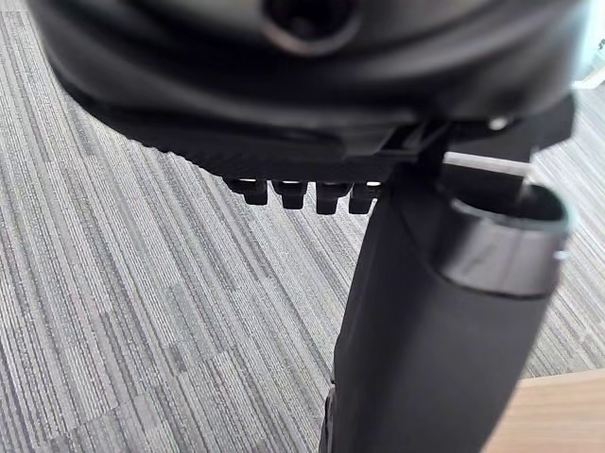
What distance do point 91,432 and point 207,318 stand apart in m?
0.204

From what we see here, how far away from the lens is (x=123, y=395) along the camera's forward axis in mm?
403

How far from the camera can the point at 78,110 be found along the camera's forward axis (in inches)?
22.79

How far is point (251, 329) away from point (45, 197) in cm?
42.4

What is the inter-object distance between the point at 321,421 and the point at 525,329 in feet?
1.731

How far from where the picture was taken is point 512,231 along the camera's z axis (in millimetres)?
40

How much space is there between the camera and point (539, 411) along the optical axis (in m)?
0.212

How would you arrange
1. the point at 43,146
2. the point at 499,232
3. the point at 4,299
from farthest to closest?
the point at 43,146 → the point at 4,299 → the point at 499,232

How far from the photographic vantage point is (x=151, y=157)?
592mm

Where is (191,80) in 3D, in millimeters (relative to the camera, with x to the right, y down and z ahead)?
(-19, -25, 44)

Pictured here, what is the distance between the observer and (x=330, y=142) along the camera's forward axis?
0.053 meters

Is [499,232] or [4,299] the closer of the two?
[499,232]

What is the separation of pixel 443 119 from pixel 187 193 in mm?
613

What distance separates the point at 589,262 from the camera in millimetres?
1092

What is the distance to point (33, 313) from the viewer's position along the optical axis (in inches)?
15.99

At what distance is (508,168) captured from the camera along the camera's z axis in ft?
0.155

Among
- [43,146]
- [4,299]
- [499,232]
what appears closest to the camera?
[499,232]

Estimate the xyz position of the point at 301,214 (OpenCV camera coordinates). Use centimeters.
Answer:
(-3.4, -6.3, 66.7)

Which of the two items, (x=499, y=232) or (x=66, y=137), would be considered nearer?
(x=499, y=232)

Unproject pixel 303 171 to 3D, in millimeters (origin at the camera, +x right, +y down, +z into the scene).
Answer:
(-3, -19, 75)

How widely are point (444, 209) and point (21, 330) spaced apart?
0.575 m

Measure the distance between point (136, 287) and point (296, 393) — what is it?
0.325 metres

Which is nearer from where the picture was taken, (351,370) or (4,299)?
(351,370)
